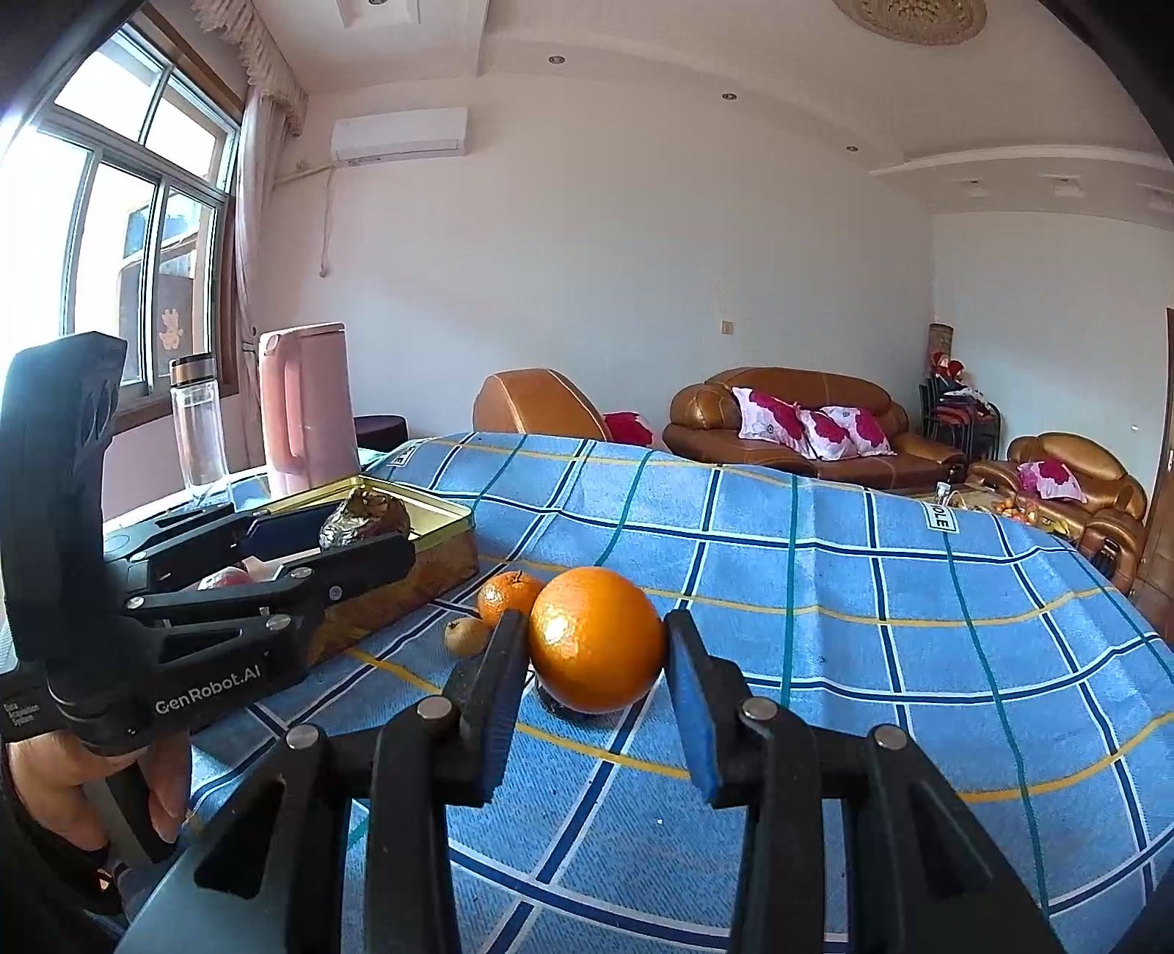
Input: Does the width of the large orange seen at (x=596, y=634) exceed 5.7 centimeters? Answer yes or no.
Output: no
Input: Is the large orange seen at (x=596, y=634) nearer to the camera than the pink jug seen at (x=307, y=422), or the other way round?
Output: the large orange
